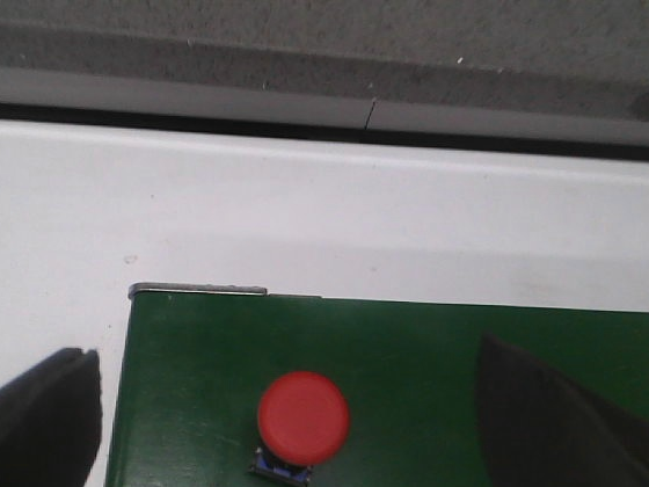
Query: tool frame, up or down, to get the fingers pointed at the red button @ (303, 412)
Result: Down.
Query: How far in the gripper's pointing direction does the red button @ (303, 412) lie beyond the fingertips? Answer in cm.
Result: 11.0 centimeters.
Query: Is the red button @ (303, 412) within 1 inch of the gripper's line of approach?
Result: No.
